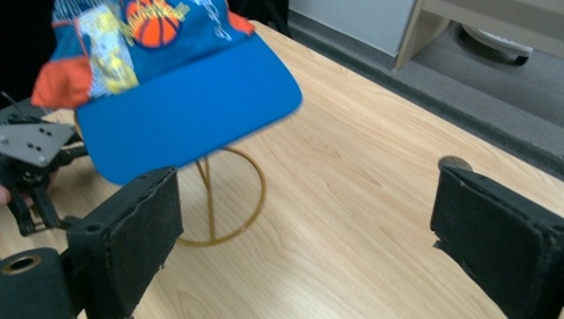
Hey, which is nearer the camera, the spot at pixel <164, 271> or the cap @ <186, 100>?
The cap @ <186, 100>.
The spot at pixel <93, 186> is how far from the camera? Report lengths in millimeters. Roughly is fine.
406 mm.
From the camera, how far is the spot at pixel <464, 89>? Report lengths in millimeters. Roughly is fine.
1486 mm.
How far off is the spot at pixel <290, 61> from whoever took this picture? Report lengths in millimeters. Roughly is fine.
590 mm.
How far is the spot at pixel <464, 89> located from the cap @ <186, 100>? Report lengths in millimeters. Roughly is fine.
1684 mm.
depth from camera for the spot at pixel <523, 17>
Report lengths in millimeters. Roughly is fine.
1098 mm.
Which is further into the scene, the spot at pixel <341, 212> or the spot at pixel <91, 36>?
The spot at pixel <341, 212>.
